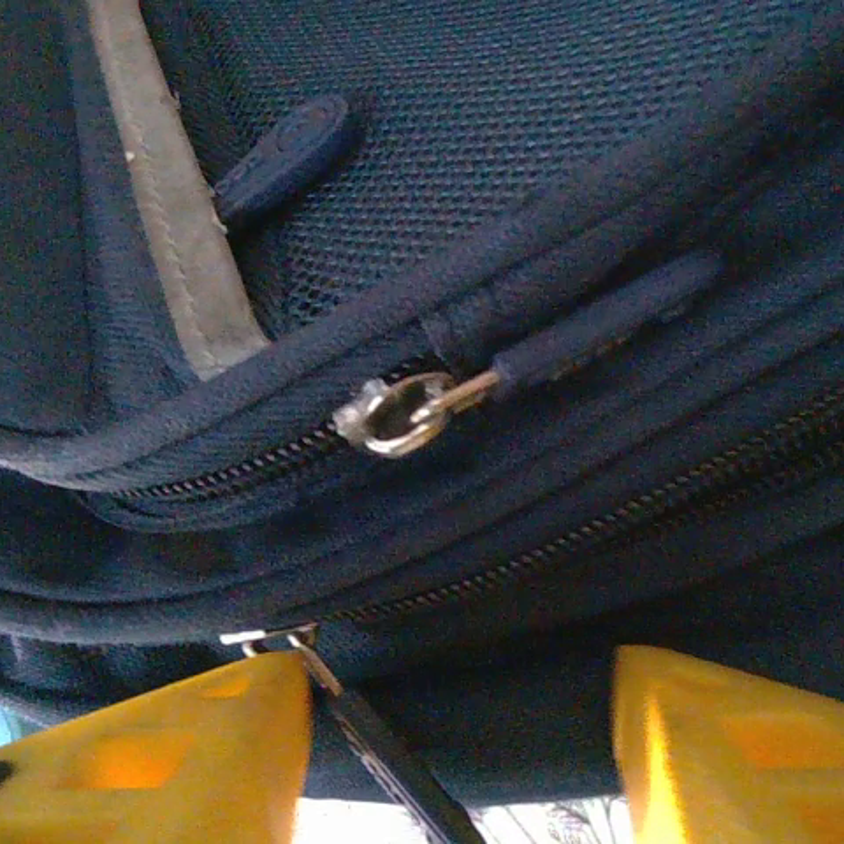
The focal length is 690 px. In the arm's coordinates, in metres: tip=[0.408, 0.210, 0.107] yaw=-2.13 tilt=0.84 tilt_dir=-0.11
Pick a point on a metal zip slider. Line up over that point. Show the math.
Metal zip slider: pixel (401, 774)
Where the gripper would land: (496, 676)
Gap right in the picture ≈ -0.007 m
Gap up in the picture ≈ -0.011 m
Picture right, in the arm's axes = (cos(yaw), sin(yaw)) = (cos(-2.13), sin(-2.13)) = (-0.531, -0.848)
Picture up, in the arm's axes = (-sin(yaw), cos(yaw)) = (0.848, -0.531)
Move = gap right * picture right + gap up * picture up = -0.007 * (-0.531, -0.848) + (-0.011) * (0.848, -0.531) = (-0.006, 0.012) m
Goal = tip + move = (0.408, 0.210) + (-0.006, 0.012) = (0.402, 0.222) m
Distance to move = sqrt((-0.006)^2 + 0.012^2) = 0.013 m
Lined up before the move (within 0.02 m)? 0.013 < 0.02, so yes
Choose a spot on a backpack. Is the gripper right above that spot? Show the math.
Backpack: pixel (503, 341)
Where the gripper would land: (496, 676)
Gap right in the picture ≈ 0.016 m
Gap up in the picture ≈ 0.038 m
Picture right, in the arm's axes = (cos(yaw), sin(yaw)) = (cos(-2.13), sin(-2.13)) = (-0.531, -0.848)
Picture up, in the arm's axes = (-sin(yaw), cos(yaw)) = (0.848, -0.531)
Move = gap right * picture right + gap up * picture up = 0.016 * (-0.531, -0.848) + 0.038 * (0.848, -0.531) = (0.024, -0.034) m
Goal = tip + move = (0.408, 0.210) + (0.024, -0.034) = (0.432, 0.176) m
Distance to move = sqrt(0.024^2 + (-0.034)^2) = 0.042 m
Lined up (within 0.02 m)? 0.042 >= 0.02, so no
